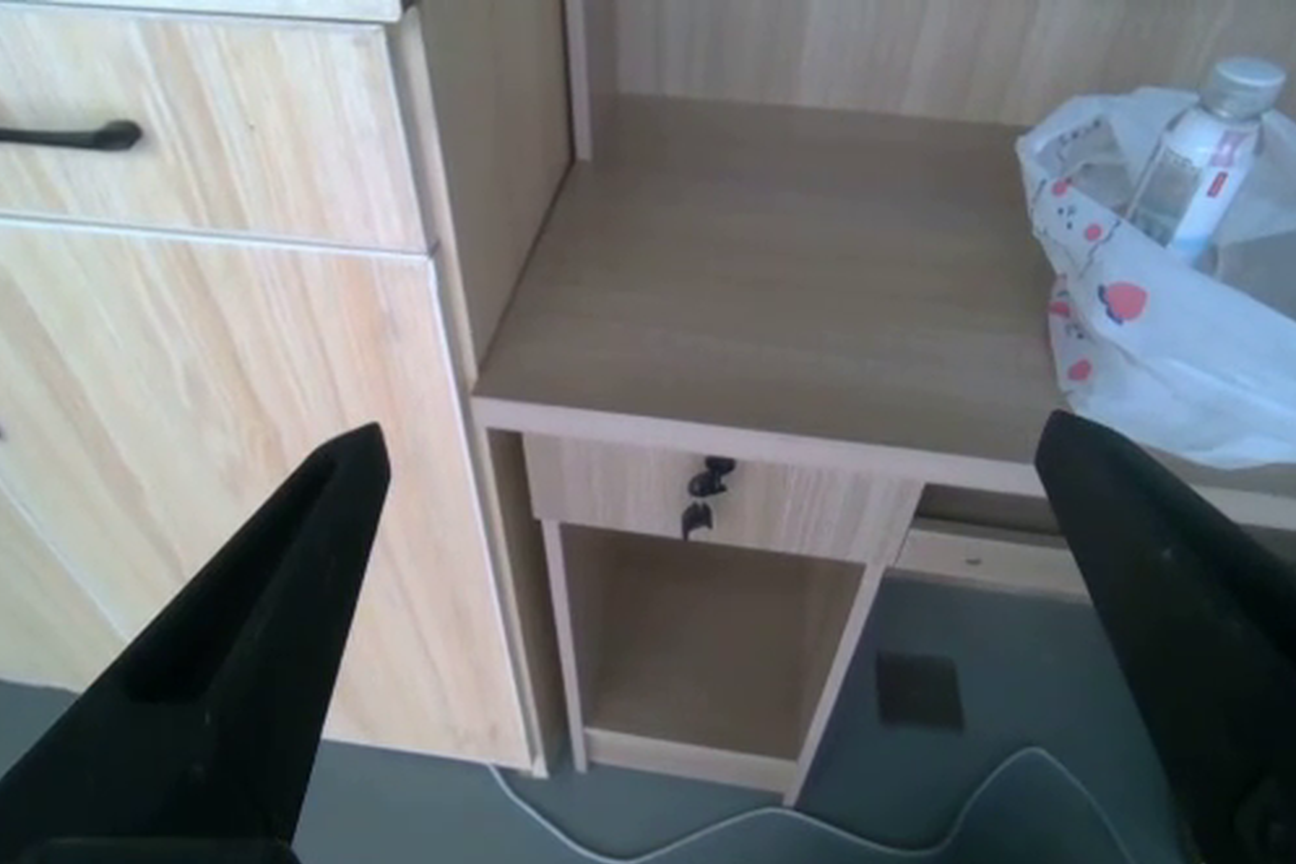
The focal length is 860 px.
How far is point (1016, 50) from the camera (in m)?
0.718
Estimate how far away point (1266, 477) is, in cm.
50.9
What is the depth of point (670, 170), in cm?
71.4
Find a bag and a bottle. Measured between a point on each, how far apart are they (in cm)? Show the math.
Bag: at (1250, 363), depth ≈ 47.4 cm
Bottle: at (1206, 154), depth ≈ 48.7 cm
Gap in the image plane ≈ 12.3 cm
Depth gap = 48.7 − 47.4 = 1.3 cm
Distance = √(gap in the image plane² + depth gap²) = √(12.3² + 1.3²) = 12.4 cm
